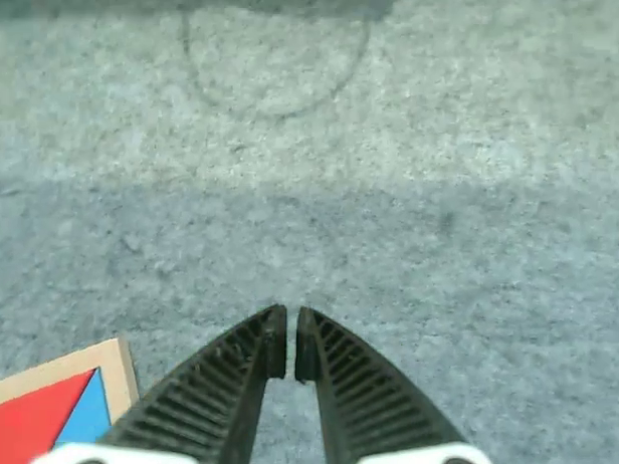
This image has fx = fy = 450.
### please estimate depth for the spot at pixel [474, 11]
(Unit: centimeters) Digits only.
23

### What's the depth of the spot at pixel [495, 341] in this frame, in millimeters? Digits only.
183

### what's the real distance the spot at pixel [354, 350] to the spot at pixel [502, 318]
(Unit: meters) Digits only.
0.10

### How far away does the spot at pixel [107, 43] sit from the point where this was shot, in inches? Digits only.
10

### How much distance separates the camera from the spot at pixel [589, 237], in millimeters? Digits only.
191

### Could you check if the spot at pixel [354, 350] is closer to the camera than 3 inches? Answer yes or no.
No.

